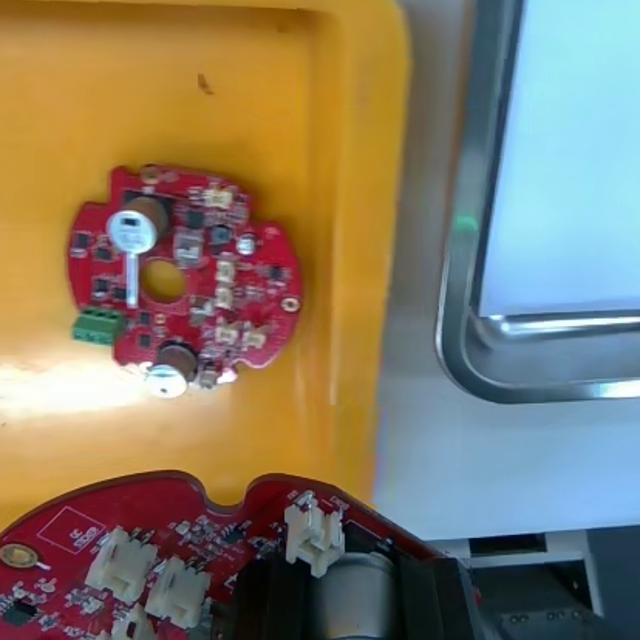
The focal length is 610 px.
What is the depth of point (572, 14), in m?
0.208
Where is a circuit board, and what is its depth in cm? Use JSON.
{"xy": [243, 286], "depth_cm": 23.2}
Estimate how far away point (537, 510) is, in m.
0.347
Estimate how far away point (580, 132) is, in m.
0.229
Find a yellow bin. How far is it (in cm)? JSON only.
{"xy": [119, 70], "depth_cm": 20.2}
